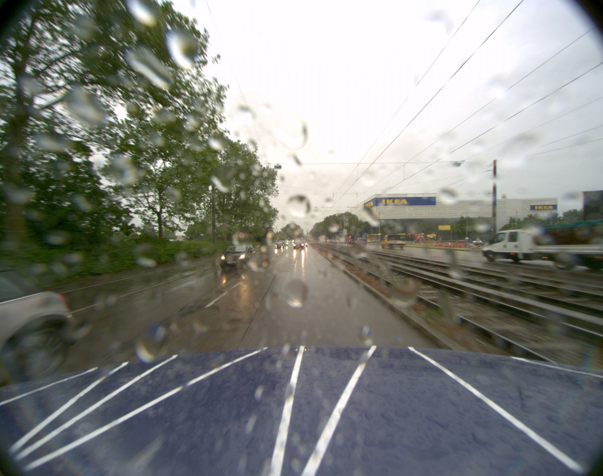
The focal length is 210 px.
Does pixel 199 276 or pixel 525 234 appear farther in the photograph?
pixel 525 234

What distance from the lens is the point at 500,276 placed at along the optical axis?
29.4 feet

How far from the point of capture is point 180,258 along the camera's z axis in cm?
1716

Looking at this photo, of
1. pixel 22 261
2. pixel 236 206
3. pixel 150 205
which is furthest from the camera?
pixel 236 206

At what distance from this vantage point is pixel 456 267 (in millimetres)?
12161

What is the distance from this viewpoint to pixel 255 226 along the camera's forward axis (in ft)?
187

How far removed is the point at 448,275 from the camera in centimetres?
974

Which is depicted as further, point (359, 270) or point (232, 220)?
point (232, 220)

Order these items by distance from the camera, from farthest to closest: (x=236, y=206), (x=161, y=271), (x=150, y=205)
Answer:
(x=236, y=206)
(x=150, y=205)
(x=161, y=271)

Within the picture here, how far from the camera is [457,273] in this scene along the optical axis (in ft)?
32.9

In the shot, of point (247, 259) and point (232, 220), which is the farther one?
point (232, 220)

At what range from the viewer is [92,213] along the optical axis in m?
10.9

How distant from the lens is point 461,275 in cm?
973

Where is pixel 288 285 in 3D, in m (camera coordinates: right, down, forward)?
(-0.51, 1.62, 7.64)

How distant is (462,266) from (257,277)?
1119 centimetres

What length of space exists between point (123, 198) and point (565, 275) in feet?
82.6

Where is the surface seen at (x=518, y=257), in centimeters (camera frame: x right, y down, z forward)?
(1334, 105, 1309)

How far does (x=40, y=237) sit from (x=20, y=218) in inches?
98.8

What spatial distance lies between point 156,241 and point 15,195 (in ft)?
27.8

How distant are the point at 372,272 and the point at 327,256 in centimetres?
845

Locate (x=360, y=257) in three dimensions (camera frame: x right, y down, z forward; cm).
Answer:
(528, 154, 1936)

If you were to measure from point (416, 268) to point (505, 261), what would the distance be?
928 cm

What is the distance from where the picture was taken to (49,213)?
9601mm
